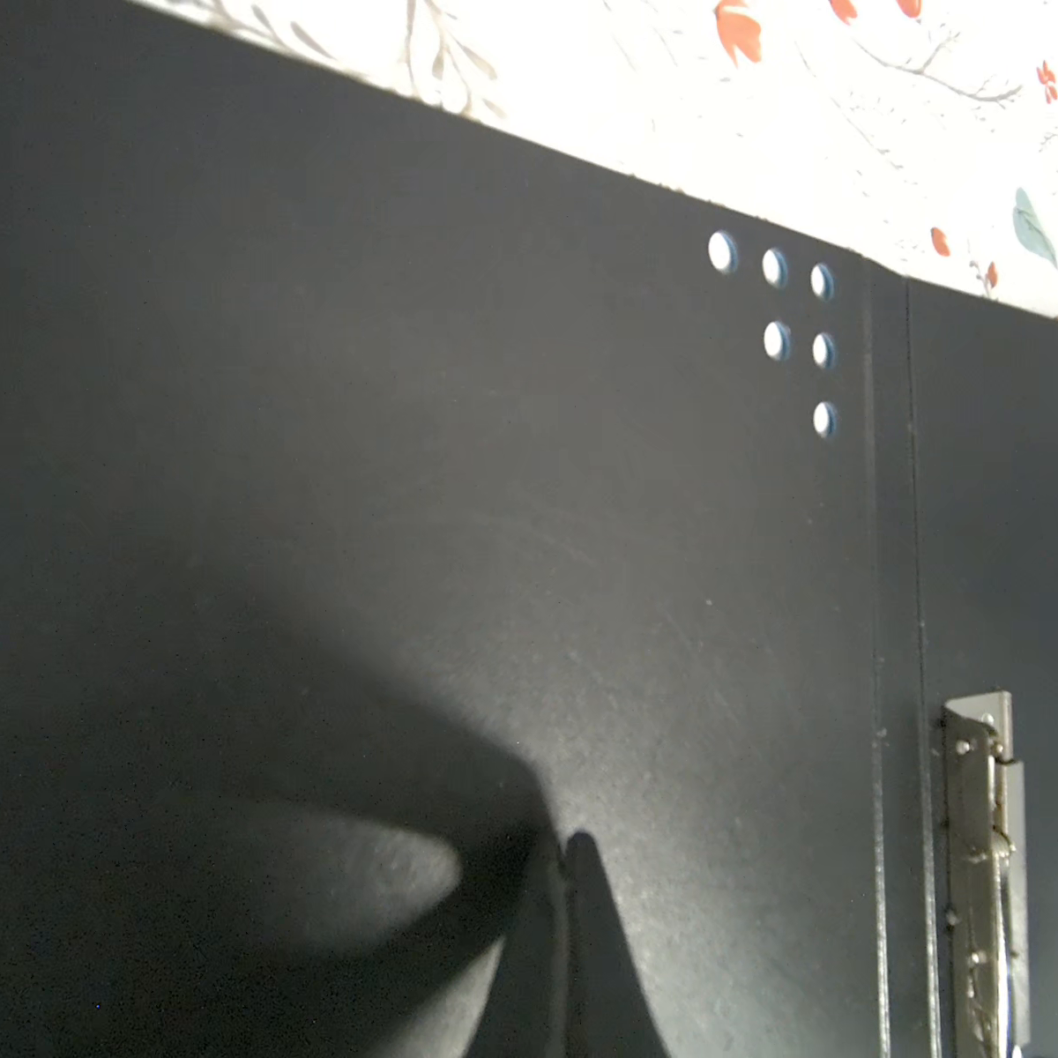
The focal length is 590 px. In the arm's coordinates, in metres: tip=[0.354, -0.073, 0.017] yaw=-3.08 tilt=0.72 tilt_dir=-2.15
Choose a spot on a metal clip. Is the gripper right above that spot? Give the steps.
Metal clip: at (983, 871)
Going straight down, the gripper lands at: (542, 861)
Gap right in the picture ≈ 0.120 m
Gap up in the picture ≈ -0.023 m
Picture right, in the arm's axes = (cos(yaw), sin(yaw)) = (cos(-3.08), sin(-3.08)) = (-0.998, -0.062)
Picture up, in the arm's axes = (-sin(yaw), cos(yaw)) = (0.062, -0.998)
Move = gap right * picture right + gap up * picture up = 0.120 * (-0.998, -0.062) + (-0.023) * (0.062, -0.998) = (-0.121, 0.016) m
New position = tip + move = (0.354, -0.073) + (-0.121, 0.016) = (0.233, -0.057) m
Distance to move = sqrt((-0.121)^2 + 0.016^2) = 0.122 m
Lined up (within 0.02 m)? 0.122 >= 0.02, so no
